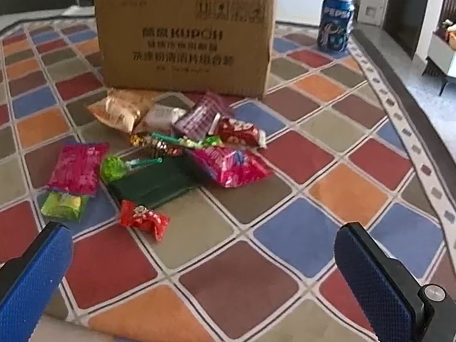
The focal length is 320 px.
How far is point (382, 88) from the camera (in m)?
0.464
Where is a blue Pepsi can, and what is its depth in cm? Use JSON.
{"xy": [335, 23], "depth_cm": 53.4}
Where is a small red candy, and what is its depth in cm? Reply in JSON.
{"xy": [144, 219], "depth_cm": 24.3}
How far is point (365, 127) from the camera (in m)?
0.377
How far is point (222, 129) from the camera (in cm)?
34.4
